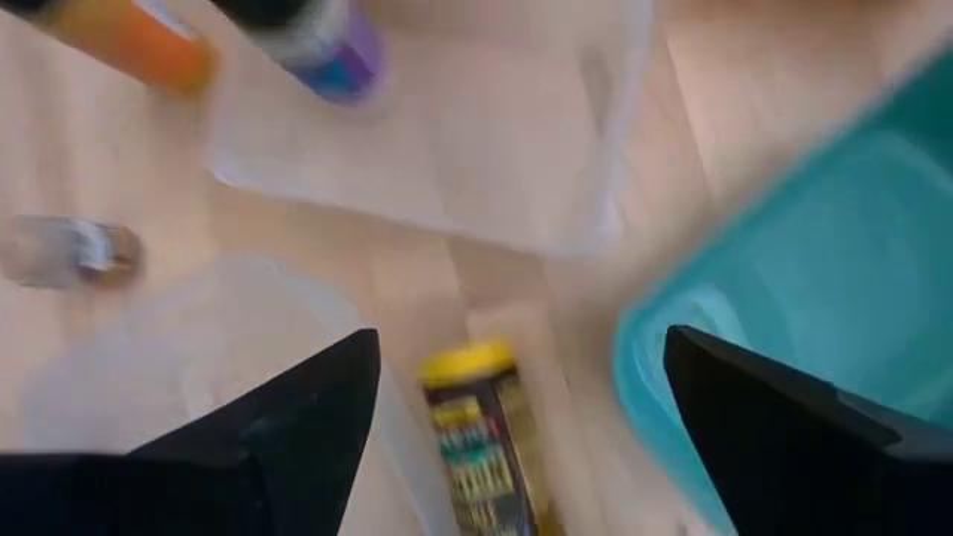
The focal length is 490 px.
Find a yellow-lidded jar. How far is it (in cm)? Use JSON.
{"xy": [474, 434], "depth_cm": 21.9}
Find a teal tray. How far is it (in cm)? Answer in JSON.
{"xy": [804, 283], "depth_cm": 23.9}
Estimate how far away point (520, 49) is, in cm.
27.1
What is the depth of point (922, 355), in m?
0.23
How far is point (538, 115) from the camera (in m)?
0.27
